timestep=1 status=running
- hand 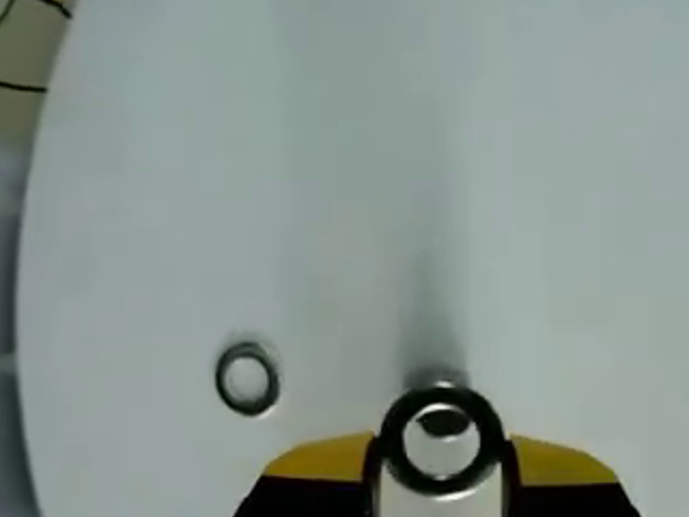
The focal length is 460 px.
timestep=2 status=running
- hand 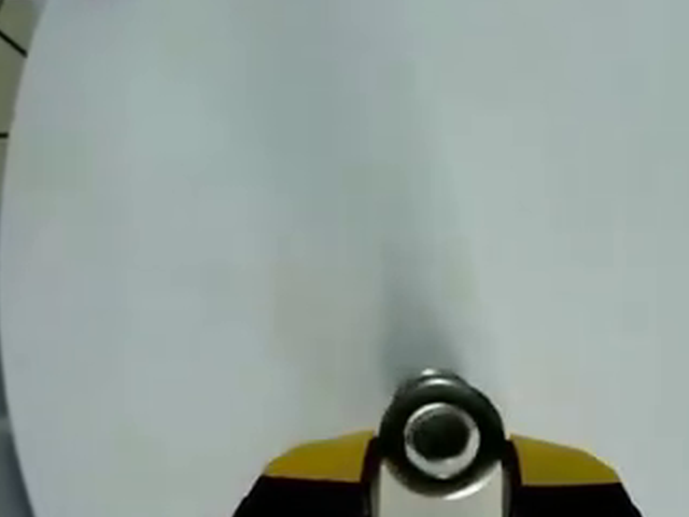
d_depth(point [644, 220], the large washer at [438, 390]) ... 65mm
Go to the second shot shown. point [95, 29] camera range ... 281mm
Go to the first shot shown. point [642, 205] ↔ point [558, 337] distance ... 86mm
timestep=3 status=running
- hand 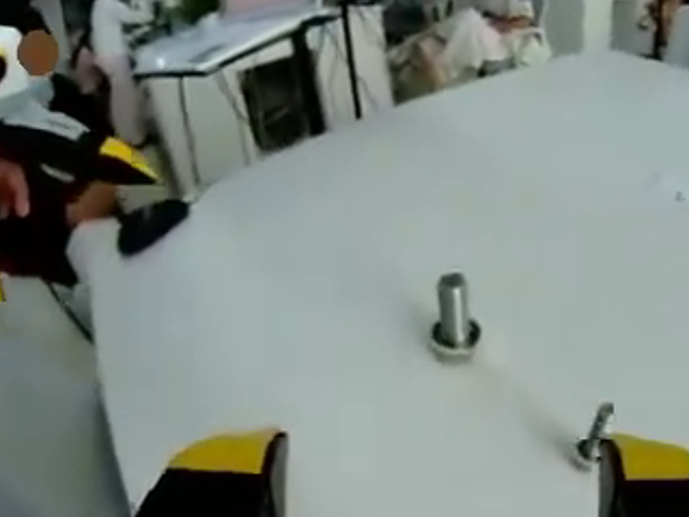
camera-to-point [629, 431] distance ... 225mm
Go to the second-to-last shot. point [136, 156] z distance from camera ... 243mm
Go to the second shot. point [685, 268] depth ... 178mm
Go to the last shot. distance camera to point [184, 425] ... 309mm
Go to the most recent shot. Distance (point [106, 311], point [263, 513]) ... 434mm
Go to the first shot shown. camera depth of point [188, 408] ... 218mm
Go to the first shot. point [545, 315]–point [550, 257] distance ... 29mm
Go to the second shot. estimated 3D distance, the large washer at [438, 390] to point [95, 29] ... 343mm
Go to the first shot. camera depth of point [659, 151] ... 206mm
